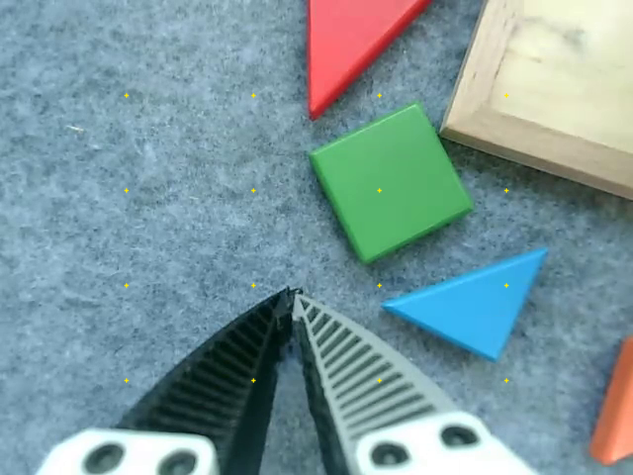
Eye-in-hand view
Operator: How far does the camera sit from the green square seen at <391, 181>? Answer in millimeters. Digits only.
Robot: 125
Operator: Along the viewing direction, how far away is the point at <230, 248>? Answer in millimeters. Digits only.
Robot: 136
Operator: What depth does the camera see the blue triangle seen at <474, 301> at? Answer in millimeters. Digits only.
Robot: 123
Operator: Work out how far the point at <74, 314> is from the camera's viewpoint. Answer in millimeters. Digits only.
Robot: 138
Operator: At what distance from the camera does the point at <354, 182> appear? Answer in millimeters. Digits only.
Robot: 126
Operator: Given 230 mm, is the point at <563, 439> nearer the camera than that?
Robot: Yes
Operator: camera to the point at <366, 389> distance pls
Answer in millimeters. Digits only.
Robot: 89
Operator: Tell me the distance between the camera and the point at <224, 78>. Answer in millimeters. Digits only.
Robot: 139
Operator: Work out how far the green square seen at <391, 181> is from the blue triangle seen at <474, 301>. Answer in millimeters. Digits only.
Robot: 40
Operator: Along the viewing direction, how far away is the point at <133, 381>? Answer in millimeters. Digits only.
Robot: 136
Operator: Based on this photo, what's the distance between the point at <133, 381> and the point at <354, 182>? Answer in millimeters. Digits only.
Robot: 89
